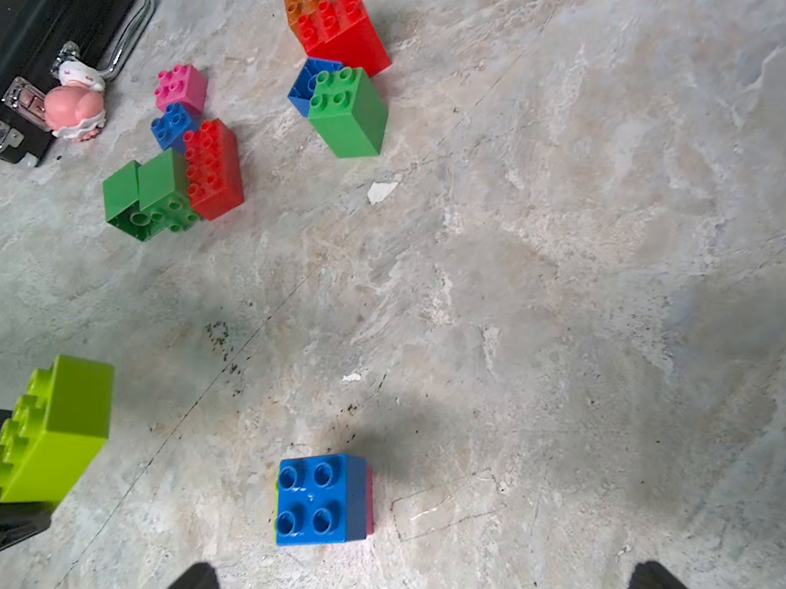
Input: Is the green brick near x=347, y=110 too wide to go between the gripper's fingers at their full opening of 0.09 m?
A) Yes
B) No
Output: B
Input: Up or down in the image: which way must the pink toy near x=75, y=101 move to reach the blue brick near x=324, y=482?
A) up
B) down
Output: B
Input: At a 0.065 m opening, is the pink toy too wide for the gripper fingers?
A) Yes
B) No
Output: B
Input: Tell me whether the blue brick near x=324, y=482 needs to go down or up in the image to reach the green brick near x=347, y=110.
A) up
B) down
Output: A
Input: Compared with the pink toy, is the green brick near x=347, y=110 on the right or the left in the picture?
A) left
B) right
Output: B
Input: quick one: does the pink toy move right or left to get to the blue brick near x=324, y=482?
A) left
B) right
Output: B
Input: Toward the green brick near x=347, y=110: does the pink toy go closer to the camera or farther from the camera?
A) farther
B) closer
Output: B
